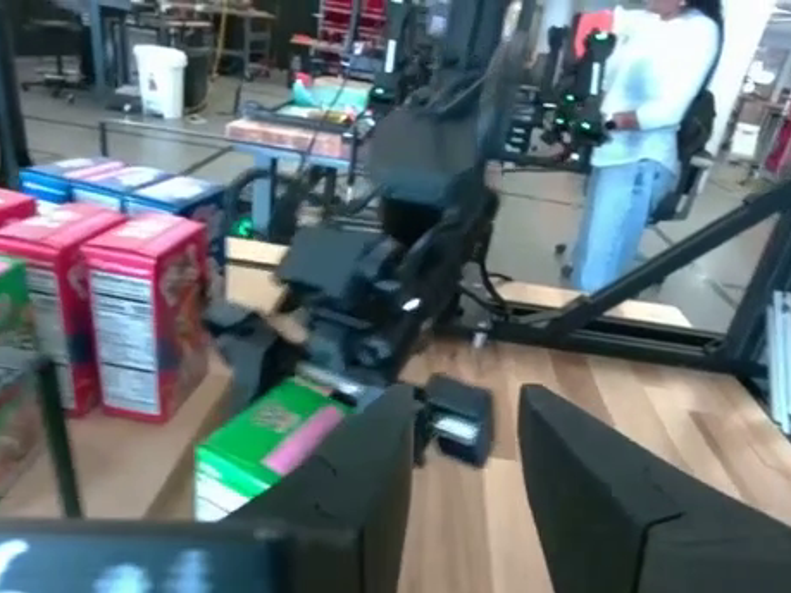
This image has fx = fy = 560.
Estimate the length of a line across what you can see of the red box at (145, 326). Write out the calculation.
Physical size ≈ 13.4 cm
Edges: (144, 216), (147, 421)
Size in pixels = √((147 − 144)² + (421 − 216)²) = 205 px
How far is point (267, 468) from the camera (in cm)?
25.3
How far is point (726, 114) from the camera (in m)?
3.924
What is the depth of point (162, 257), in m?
0.328
